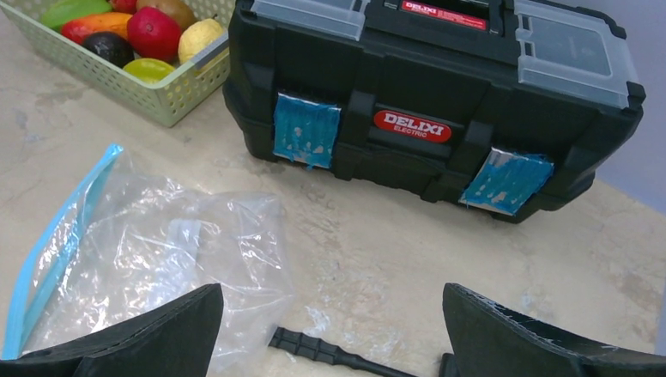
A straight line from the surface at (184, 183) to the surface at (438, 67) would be 13 inches long.
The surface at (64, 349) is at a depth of 3 inches.
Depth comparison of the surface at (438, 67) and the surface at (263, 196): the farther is the surface at (263, 196).
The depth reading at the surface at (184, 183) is 19 inches.
